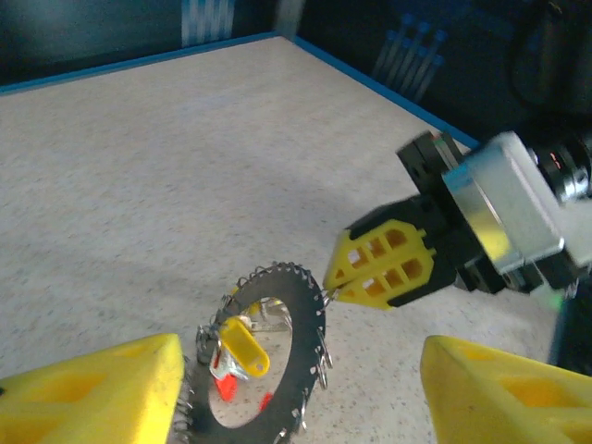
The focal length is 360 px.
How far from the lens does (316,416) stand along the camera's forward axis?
29.6 cm

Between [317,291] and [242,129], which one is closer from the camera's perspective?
[317,291]

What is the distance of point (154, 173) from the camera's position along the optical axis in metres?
0.437

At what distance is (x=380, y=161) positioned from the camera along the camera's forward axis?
57.4 centimetres

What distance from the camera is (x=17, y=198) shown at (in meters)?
0.365

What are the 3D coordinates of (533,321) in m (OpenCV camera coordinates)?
(0.282, 0.119, 0.423)

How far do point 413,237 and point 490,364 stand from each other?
0.121 m

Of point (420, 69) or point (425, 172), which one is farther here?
point (420, 69)

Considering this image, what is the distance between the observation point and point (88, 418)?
0.056 m

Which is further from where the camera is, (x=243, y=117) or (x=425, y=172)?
(x=243, y=117)

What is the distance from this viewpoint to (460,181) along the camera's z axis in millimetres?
131

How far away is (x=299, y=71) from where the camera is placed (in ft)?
2.360

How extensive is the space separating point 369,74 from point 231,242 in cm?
58.7

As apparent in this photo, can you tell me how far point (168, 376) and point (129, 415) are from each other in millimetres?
18

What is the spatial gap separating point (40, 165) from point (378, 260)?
40.1 cm

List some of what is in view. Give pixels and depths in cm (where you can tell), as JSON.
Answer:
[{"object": "keyring", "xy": [298, 344]}, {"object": "tabletop", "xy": [139, 166], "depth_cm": 43.7}]

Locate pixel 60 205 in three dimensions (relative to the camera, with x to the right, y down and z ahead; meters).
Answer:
(-0.245, -0.016, 0.372)

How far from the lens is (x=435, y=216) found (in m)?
0.186
